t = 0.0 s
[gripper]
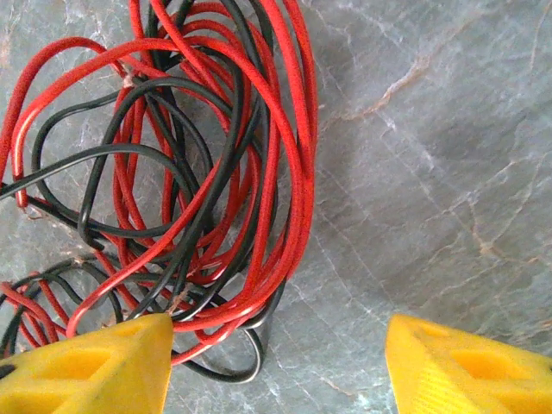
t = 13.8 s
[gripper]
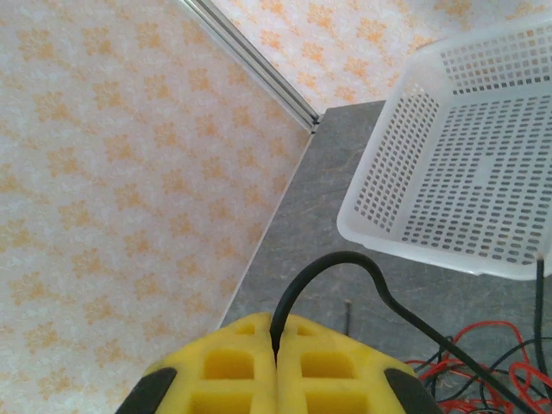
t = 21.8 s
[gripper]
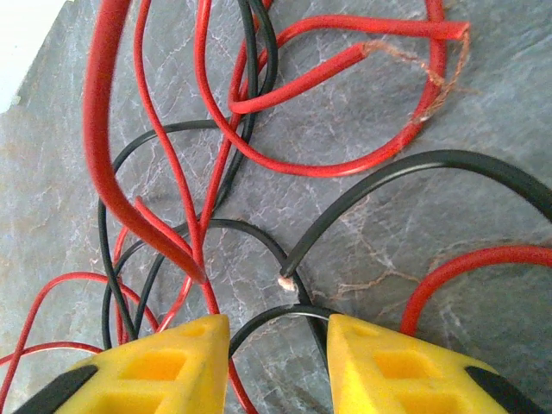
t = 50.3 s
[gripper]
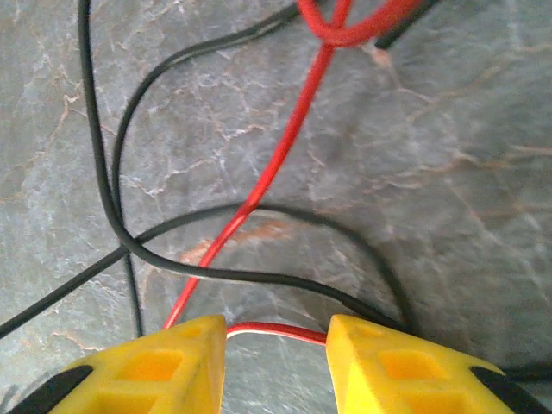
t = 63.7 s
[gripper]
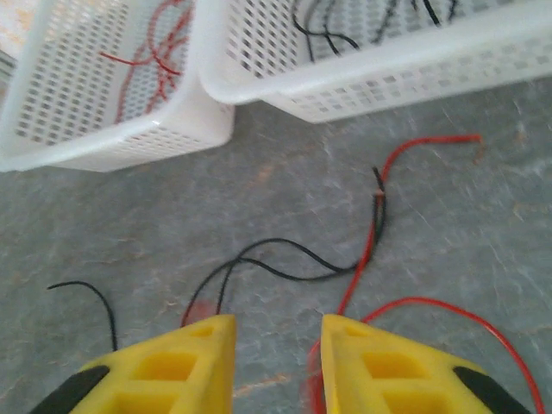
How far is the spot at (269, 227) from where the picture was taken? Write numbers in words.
two hundred eighty-eight millimetres
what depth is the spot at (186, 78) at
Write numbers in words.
two hundred thirty millimetres
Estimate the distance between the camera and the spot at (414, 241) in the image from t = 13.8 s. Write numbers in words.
five hundred millimetres
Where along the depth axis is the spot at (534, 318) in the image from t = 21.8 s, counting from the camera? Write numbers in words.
sixty-seven millimetres
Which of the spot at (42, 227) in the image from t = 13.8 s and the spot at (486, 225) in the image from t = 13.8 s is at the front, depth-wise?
the spot at (486, 225) in the image from t = 13.8 s
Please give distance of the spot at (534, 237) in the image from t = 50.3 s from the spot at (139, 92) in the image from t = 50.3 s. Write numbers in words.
one hundred thirty-four millimetres
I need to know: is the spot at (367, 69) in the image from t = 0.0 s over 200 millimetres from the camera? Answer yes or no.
no
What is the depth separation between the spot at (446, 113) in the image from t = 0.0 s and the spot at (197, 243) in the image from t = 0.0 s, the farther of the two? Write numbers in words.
twenty-five millimetres
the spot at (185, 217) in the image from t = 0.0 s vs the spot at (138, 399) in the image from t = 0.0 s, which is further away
the spot at (185, 217) in the image from t = 0.0 s
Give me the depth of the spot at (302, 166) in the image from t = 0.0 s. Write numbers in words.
ninety-two millimetres
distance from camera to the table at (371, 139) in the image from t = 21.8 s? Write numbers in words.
eighty-seven millimetres
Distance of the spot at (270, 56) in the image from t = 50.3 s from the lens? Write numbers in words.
ninety-seven millimetres
